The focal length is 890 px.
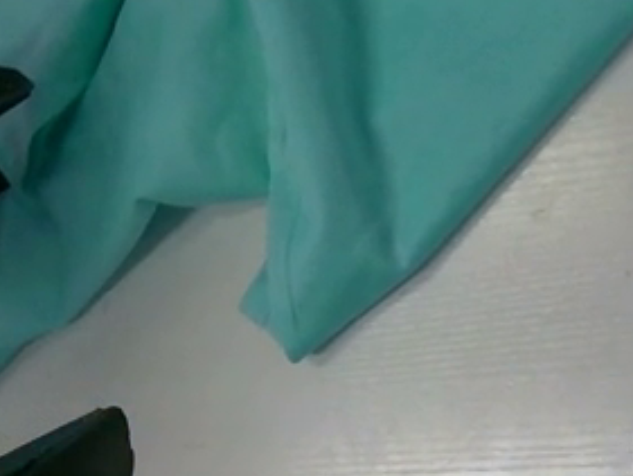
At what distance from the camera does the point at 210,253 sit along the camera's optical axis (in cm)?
43.5

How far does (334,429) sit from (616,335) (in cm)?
13.6

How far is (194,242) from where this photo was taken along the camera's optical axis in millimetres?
441

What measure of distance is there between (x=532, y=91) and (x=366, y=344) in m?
0.128

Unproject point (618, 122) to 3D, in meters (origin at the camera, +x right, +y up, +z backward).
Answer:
(0.114, 0.043, -0.329)

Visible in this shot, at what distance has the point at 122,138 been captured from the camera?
464 mm

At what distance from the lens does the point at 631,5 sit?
326 millimetres

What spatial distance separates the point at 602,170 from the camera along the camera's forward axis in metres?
0.331

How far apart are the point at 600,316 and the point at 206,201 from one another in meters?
0.198

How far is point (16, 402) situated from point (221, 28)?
241 mm

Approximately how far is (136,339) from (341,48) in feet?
0.600

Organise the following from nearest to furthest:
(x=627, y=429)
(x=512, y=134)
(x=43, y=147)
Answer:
1. (x=627, y=429)
2. (x=512, y=134)
3. (x=43, y=147)

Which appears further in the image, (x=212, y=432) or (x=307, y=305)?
(x=212, y=432)

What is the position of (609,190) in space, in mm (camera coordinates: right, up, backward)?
(111, 18, -330)

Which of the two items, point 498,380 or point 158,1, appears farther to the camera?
point 158,1

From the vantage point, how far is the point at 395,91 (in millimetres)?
380

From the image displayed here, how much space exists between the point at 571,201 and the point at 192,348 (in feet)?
0.660

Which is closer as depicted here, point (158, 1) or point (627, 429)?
point (627, 429)

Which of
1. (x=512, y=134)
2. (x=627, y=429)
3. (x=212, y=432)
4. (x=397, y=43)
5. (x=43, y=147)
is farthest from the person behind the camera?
(x=43, y=147)

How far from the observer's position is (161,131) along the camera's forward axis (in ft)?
1.481

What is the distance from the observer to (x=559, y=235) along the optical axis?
1.117ft

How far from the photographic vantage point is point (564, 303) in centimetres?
33.8

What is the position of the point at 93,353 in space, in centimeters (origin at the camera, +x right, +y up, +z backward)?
(-11.7, -6.1, -47.8)
